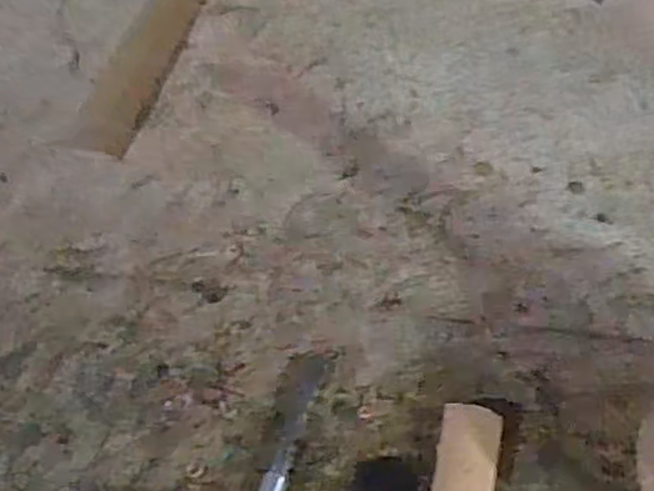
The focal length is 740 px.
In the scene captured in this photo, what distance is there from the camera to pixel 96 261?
0.495m

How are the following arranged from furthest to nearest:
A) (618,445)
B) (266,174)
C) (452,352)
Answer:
(266,174) → (452,352) → (618,445)

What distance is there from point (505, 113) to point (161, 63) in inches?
10.99

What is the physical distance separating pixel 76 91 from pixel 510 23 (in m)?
0.364

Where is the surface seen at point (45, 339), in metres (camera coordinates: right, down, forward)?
(-0.163, 0.055, 0.456)

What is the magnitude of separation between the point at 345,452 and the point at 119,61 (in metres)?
0.382

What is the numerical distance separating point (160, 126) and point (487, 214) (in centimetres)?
25.1

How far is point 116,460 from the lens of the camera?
406 mm

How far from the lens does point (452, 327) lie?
45.3 cm

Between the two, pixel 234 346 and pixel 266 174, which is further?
pixel 266 174

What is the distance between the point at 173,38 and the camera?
639 mm

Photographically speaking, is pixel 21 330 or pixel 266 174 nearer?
pixel 21 330

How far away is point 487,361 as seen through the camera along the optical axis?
437mm

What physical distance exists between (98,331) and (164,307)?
4.0 centimetres

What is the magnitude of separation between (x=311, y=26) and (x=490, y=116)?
179 mm

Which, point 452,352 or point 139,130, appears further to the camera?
point 139,130

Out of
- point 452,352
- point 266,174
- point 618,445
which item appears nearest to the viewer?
point 618,445

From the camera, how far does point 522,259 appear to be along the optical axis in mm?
485

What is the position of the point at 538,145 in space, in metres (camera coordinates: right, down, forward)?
(0.163, -0.077, 0.556)

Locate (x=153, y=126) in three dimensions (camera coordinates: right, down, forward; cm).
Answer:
(-12.7, -8.8, 57.1)

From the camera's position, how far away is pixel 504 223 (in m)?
0.505

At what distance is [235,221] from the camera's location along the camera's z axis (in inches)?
20.19

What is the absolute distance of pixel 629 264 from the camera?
478 millimetres
